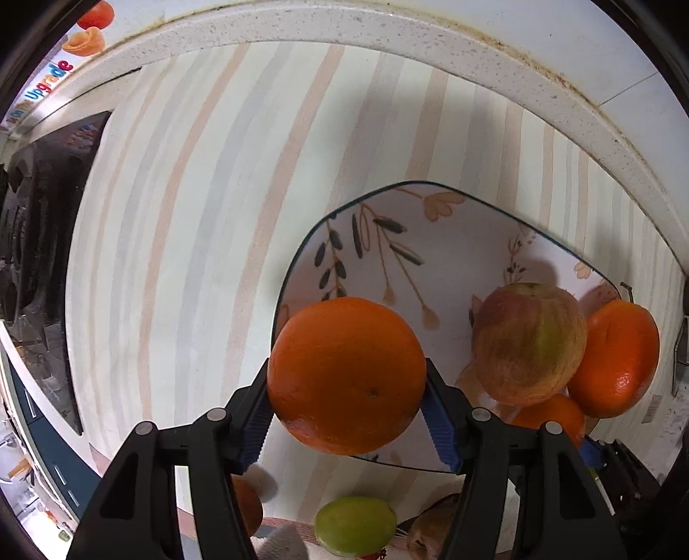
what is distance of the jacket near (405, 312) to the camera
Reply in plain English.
I don't see the jacket anywhere in the frame.
Give the pixel coordinates of the floral plate.
(387, 241)
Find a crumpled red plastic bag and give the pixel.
I don't see any crumpled red plastic bag in this image.
What's the distance from my viewpoint to the surface at (391, 313)? Reply in plain English.
About 9.5 centimetres.
